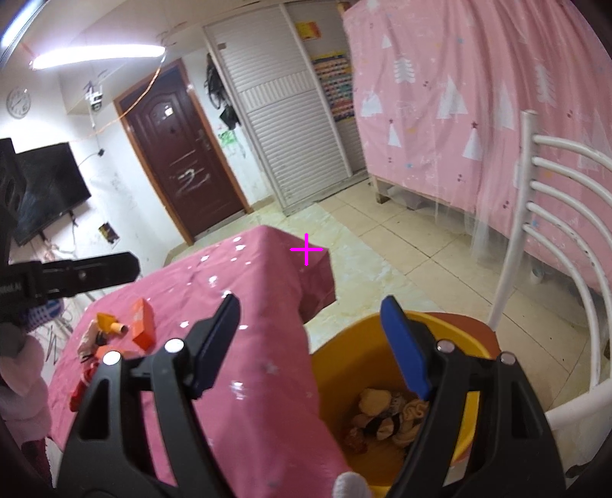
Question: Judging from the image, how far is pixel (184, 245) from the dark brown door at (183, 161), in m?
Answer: 0.99

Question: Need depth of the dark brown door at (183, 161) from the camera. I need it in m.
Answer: 2.24

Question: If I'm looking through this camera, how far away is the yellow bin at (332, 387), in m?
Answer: 0.30

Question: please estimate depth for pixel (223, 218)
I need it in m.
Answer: 2.65

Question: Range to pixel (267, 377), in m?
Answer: 0.16

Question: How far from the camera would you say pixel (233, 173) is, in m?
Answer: 2.43

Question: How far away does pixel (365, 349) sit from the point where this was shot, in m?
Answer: 0.31

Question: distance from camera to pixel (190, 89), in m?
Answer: 1.86

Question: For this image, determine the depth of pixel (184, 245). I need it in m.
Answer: 2.56

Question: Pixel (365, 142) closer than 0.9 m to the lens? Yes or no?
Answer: no

